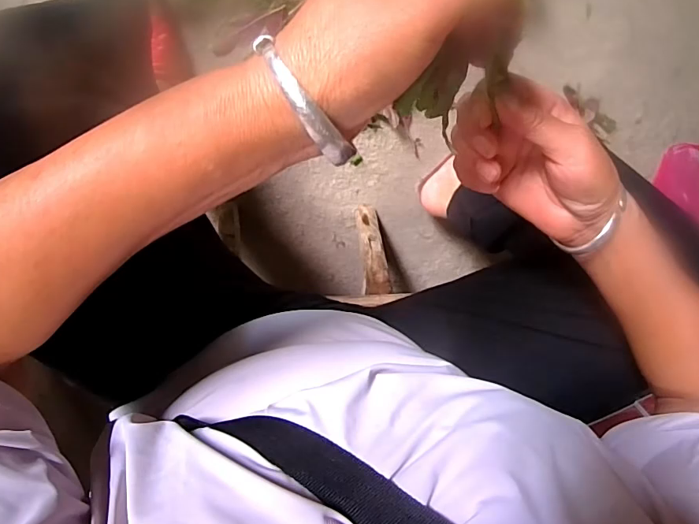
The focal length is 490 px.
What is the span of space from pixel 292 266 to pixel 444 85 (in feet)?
1.87

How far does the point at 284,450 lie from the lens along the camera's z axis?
7.96 inches

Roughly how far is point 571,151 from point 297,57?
16.2 cm

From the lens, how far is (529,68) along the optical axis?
2.120 feet

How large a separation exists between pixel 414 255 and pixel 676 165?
0.53 meters

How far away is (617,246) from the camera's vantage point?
0.28 meters

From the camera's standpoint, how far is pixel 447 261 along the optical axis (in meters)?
0.78

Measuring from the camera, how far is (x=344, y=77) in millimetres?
149

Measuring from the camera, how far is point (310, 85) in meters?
0.15

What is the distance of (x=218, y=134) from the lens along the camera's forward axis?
15.4 centimetres

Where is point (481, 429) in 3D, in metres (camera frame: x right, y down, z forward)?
(0.060, 0.082, 0.218)

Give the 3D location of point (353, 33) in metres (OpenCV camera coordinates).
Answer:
(-0.001, -0.072, 0.143)

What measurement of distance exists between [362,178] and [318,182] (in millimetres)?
63

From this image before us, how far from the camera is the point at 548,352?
410 mm

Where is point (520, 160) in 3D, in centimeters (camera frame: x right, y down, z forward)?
(10.6, -6.3, 28.4)

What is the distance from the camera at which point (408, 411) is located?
234 millimetres

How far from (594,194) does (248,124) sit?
0.651ft
